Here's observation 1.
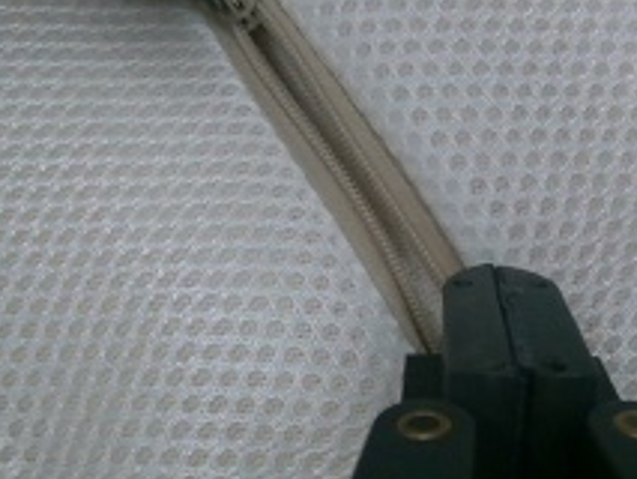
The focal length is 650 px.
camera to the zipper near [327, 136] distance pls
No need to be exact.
The camera sees the zipper near [327, 136] at a depth of 13 cm.
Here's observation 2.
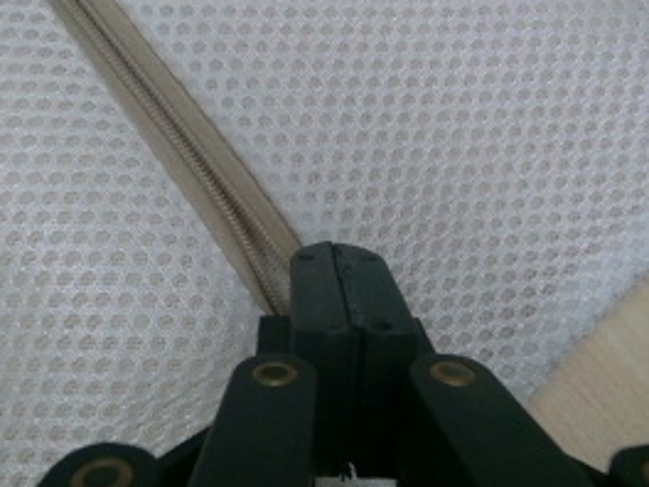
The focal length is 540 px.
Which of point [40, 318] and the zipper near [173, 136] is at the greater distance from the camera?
Comparing how far point [40, 318] and the zipper near [173, 136] are from the camera, the farther is the zipper near [173, 136].
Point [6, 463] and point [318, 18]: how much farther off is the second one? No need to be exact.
The depth gap between point [6, 463] and the farther point [318, 18] is 4 cm.
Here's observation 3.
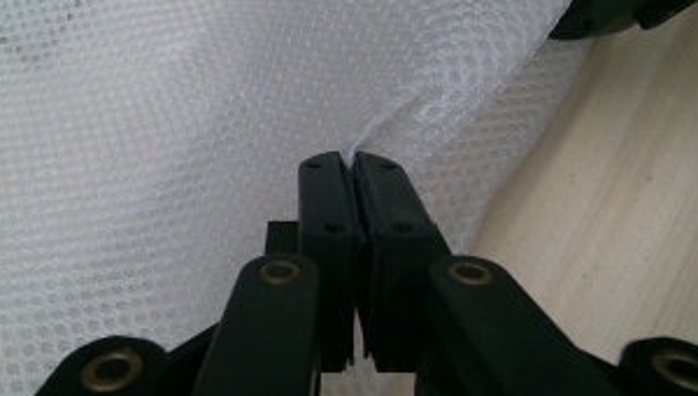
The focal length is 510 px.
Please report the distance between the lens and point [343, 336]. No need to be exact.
Looking through the camera, point [343, 336] is about 8 cm away.
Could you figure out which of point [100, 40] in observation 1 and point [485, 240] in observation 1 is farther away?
Of point [100, 40] in observation 1 and point [485, 240] in observation 1, the camera is farther from point [100, 40] in observation 1.
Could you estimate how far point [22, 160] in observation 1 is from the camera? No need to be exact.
From the lens, point [22, 160] in observation 1 is about 14 cm away.
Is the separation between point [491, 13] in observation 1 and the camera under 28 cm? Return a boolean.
True
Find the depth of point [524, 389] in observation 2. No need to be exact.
The range from the camera to point [524, 389] in observation 2 is 11 cm.
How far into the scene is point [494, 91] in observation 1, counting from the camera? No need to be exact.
Measured from the camera, point [494, 91] in observation 1 is 13 cm away.
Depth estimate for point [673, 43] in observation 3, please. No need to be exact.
Point [673, 43] in observation 3 lies at roughly 16 cm from the camera.
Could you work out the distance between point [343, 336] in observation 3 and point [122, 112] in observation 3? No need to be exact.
The actual distance between point [343, 336] in observation 3 and point [122, 112] in observation 3 is close to 12 cm.
